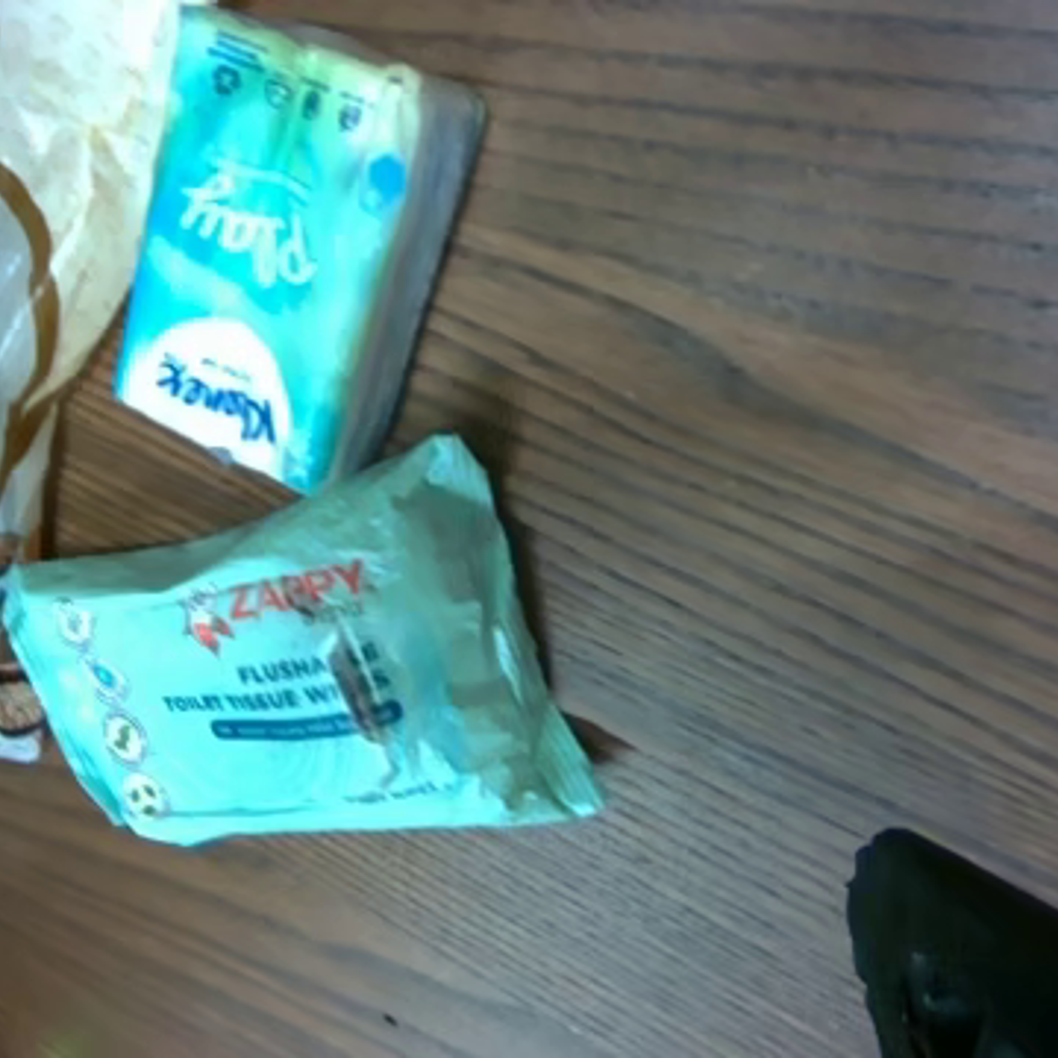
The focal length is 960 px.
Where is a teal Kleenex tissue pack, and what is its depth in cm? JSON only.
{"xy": [318, 151], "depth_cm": 15.6}
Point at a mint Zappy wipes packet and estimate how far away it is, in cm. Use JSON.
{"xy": [283, 671], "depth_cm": 18.8}
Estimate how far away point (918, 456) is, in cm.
15.3
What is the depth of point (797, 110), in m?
0.15
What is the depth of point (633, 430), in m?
0.17
